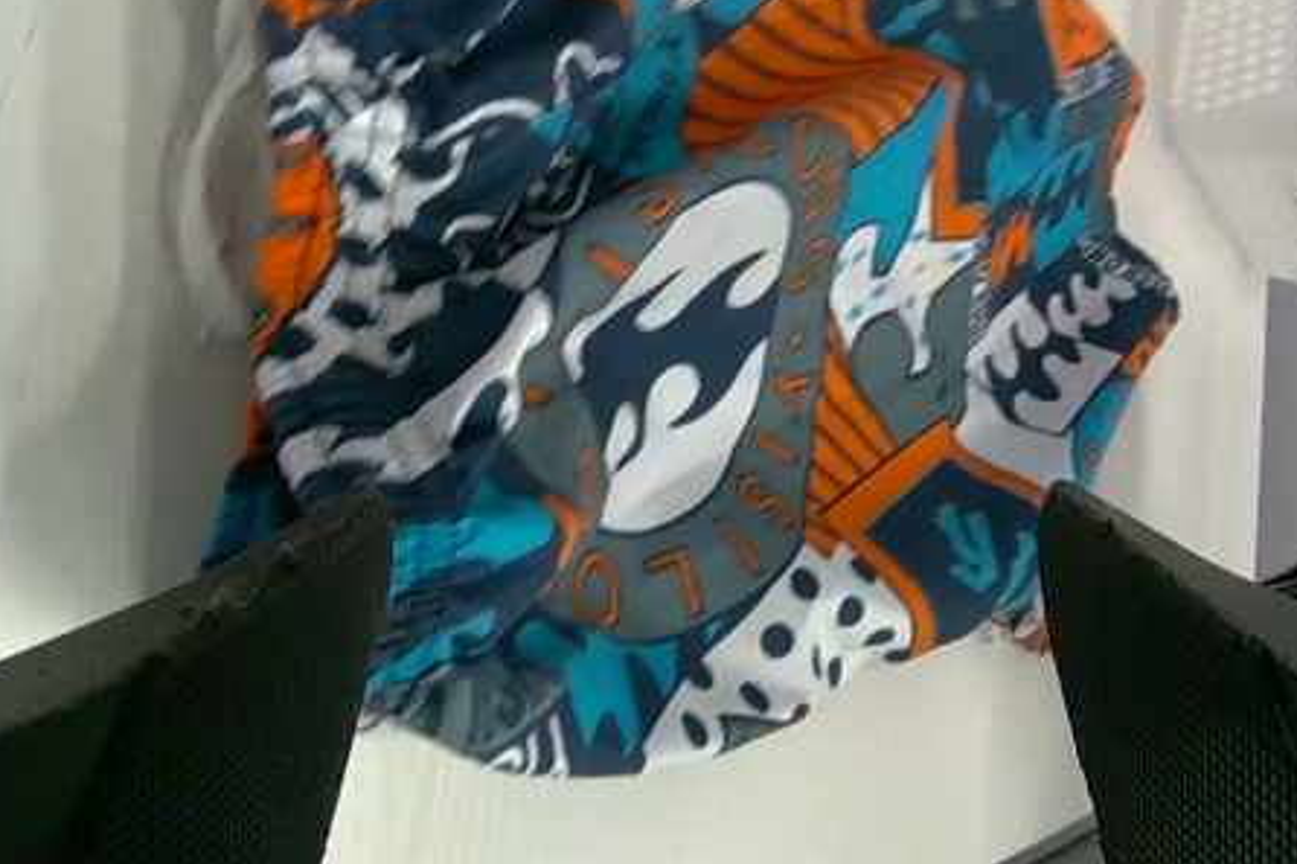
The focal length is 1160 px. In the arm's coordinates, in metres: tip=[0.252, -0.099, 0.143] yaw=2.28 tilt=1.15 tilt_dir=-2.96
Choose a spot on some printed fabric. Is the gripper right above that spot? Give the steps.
Printed fabric: at (708, 289)
Going straight down, the gripper lands at: (307, 452)
Error right in the image ~ 0.107 m
Error up in the image ~ 0.036 m
Image right, in the arm's axes = (cos(yaw), sin(yaw)) = (cos(2.28), sin(2.28)) = (-0.651, 0.759)
Image up, in the arm's axes = (-sin(yaw), cos(yaw)) = (-0.759, -0.651)
Move = error right * image right + error up * image up = 0.107 * (-0.651, 0.759) + 0.036 * (-0.759, -0.651) = (-0.097, 0.058) m
Goal = tip + move = (0.252, -0.099) + (-0.097, 0.058) = (0.155, -0.041) m
Distance to move = sqrt((-0.097)**2 + 0.058**2) = 0.113 m
Lined up (within 0.02 m)? 0.113 >= 0.02, so no
